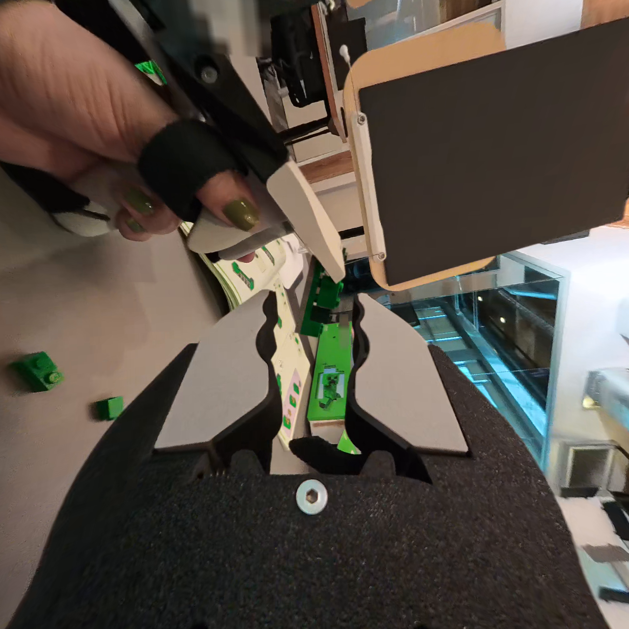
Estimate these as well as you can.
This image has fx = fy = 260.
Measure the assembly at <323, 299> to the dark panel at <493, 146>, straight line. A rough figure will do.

Estimated: 45 cm.

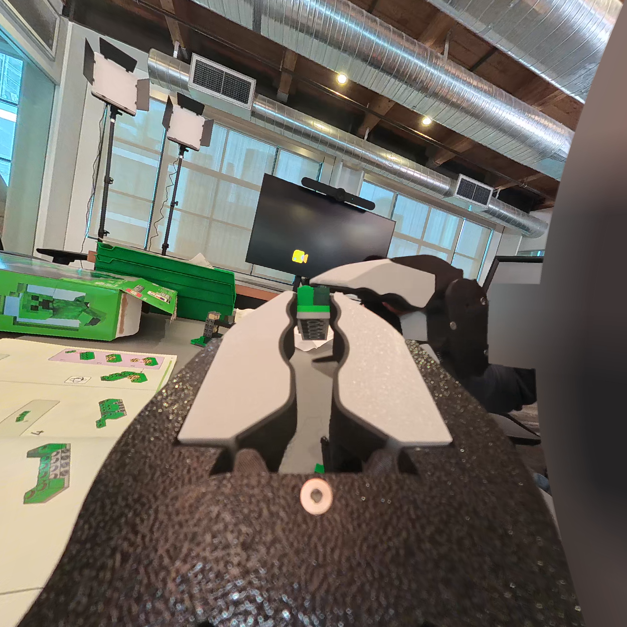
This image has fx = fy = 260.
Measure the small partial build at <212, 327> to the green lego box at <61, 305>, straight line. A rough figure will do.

Estimated: 19 cm.

